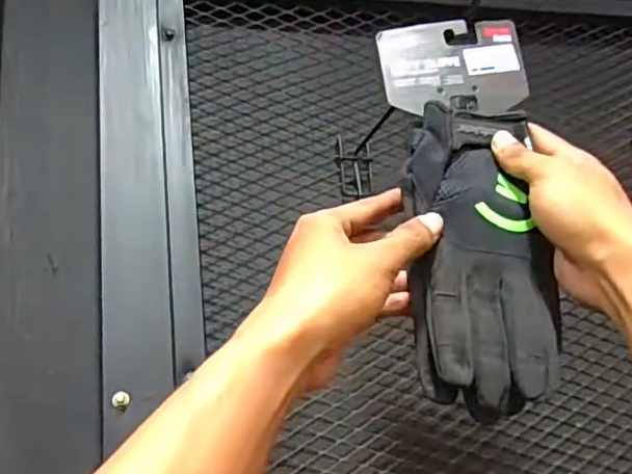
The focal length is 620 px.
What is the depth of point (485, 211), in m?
0.396
